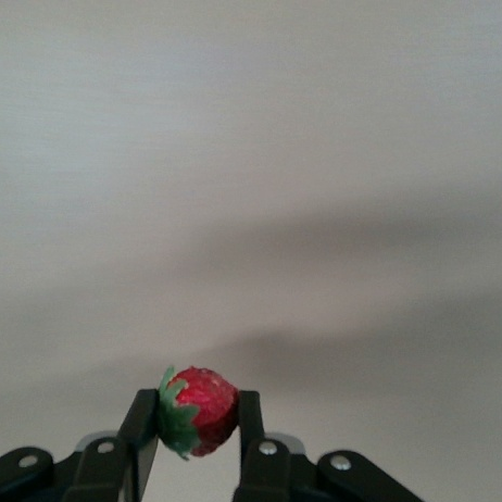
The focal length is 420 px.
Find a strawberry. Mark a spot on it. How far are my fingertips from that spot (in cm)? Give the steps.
Where the fingertips would meet: pixel (200, 415), depth: about 16.4 cm
Strawberry: pixel (197, 412), depth: about 14.1 cm
Forward = object depth - fingertip depth = 14.1 - 16.4 = -2.3 cm
Right of the fingertips: about 0.1 cm
Down from the fingertips: about -0.9 cm
Distance = sqrt(forward^2 + right^2 + down^2) = sqrt((-2.3)^2 + 0.1^2 + (-0.9)^2) = 2.5 cm
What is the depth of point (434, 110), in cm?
19.6
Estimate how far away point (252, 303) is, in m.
0.22
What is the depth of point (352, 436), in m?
0.23
